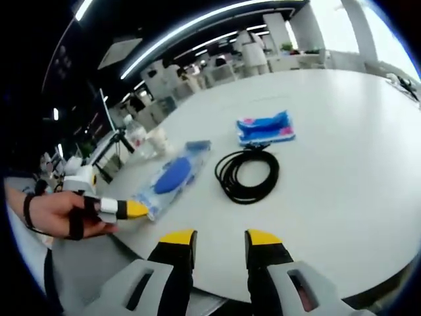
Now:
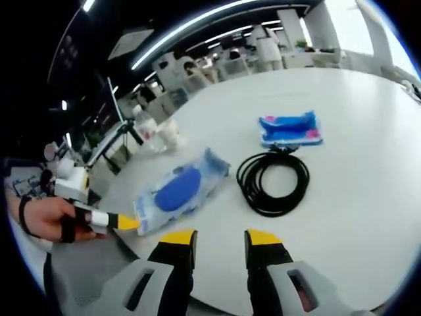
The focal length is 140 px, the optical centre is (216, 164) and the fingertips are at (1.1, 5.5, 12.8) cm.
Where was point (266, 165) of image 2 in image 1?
[242, 161]
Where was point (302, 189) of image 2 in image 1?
[273, 179]
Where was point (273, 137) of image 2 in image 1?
[250, 138]
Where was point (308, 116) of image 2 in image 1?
[281, 115]
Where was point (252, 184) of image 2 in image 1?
[229, 178]
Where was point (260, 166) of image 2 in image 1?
[237, 163]
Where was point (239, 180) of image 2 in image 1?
[218, 176]
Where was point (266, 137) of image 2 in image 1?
[243, 137]
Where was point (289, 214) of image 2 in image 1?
[261, 201]
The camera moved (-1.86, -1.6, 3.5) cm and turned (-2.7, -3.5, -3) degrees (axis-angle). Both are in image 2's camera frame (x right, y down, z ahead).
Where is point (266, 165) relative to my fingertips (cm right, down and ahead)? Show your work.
Same point in image 1: (242, 161)
Lens distortion: too large to triangulate
Depth: about 21.5 cm
Right of the camera: about 8.0 cm
Down from the camera: about 0.2 cm
Offset = (right, down, depth) - fingertips = (8.0, 0.2, 21.5) - (1.1, 5.5, 12.8) = (6.9, -5.3, 8.7) cm
Would the fingertips close on that exact spot? no
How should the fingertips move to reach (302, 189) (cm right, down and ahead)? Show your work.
Same point in image 1: (273, 179)
Lens distortion: too large to triangulate
Depth: about 16.1 cm
Right of the camera: about 11.5 cm
Down from the camera: about 3.4 cm
Offset = (right, down, depth) - fingertips = (11.5, 3.4, 16.1) - (1.1, 5.5, 12.8) = (10.4, -2.1, 3.3) cm
Would the fingertips close on that exact spot? no
